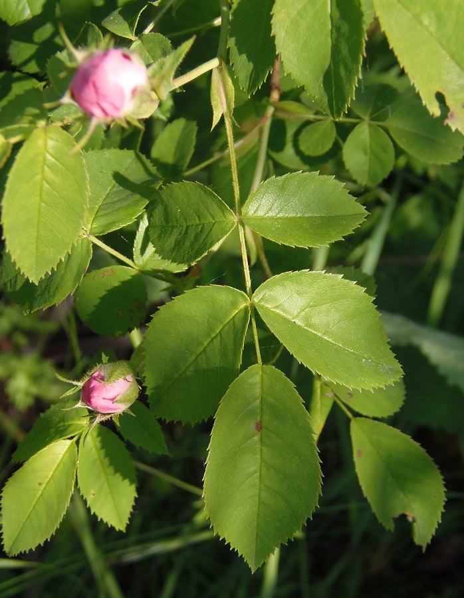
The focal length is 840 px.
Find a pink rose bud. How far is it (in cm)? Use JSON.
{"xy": [110, 84], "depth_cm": 15.1}
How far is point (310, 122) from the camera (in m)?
0.231
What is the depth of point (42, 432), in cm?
20.3
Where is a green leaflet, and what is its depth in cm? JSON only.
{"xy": [262, 464], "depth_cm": 18.1}
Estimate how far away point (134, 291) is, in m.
0.204
